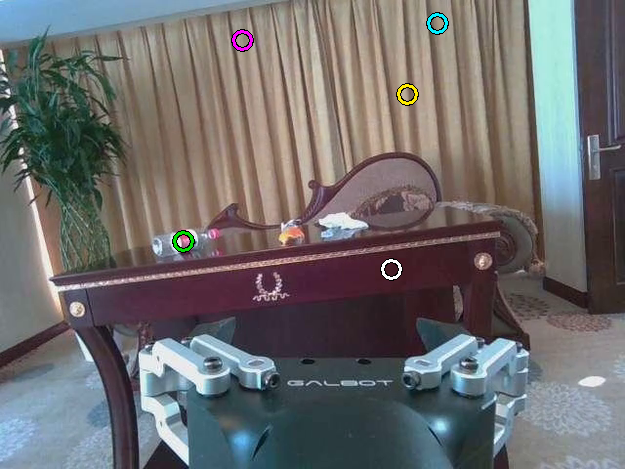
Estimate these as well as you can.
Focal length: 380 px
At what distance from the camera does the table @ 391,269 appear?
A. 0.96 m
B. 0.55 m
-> A.
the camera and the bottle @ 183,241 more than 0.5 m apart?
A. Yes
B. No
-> A.
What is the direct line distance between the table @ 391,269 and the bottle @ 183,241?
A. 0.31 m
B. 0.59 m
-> B.
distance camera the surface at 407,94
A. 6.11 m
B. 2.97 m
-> B.
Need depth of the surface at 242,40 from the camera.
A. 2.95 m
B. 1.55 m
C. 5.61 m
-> A.
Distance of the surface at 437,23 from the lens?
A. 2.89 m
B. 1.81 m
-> A.
